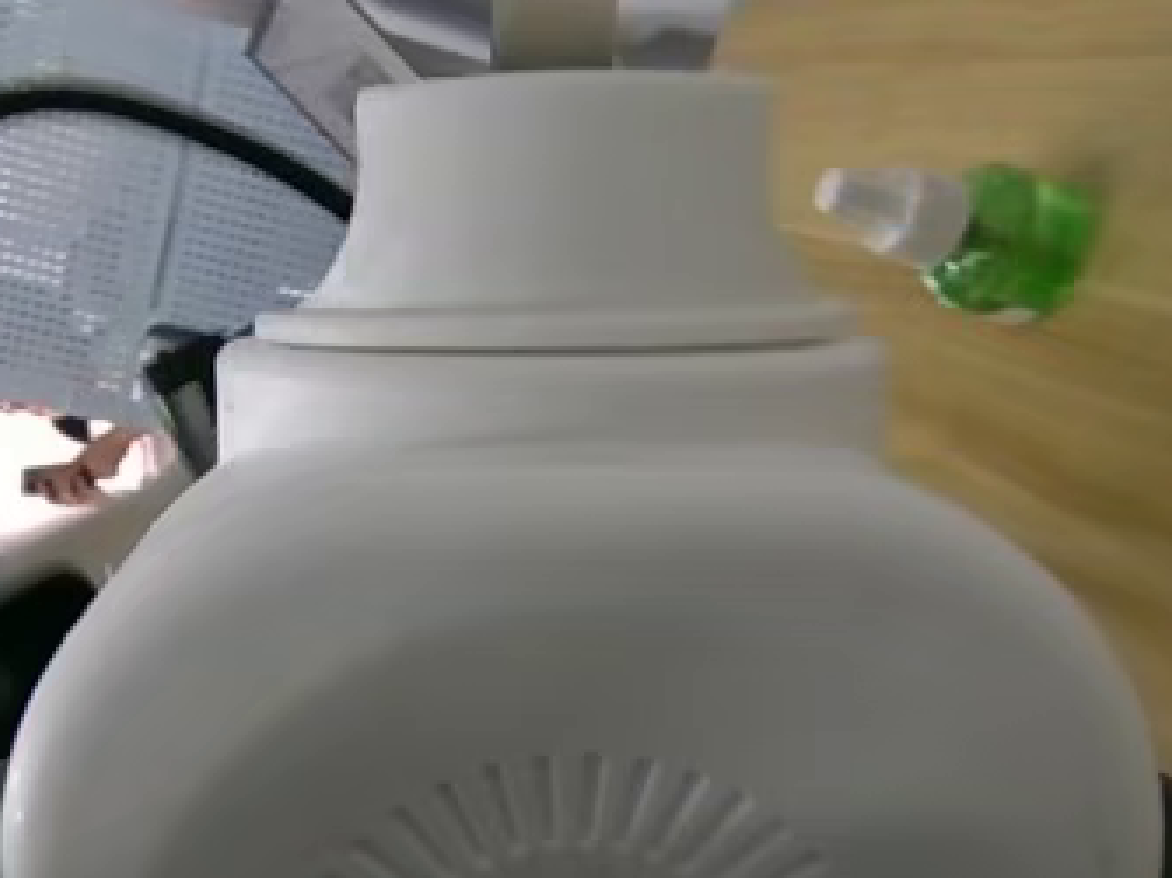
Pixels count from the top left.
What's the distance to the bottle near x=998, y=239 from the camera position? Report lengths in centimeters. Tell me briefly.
The z-distance from the camera to the bottle near x=998, y=239 is 42.1 centimeters.
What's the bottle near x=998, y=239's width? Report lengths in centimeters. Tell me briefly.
The estimated width of the bottle near x=998, y=239 is 3.7 centimeters.
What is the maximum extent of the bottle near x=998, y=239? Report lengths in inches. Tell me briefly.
The maximum extent of the bottle near x=998, y=239 is roughly 3.4 inches.
